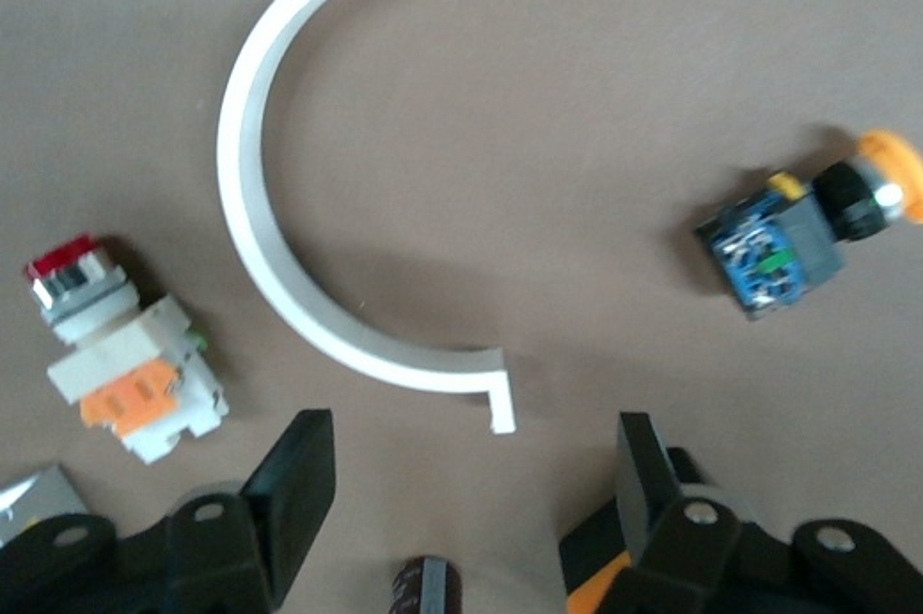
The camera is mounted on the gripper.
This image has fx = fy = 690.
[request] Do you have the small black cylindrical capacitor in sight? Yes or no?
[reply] Yes
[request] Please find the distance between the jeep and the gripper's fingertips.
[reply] No jeep in view
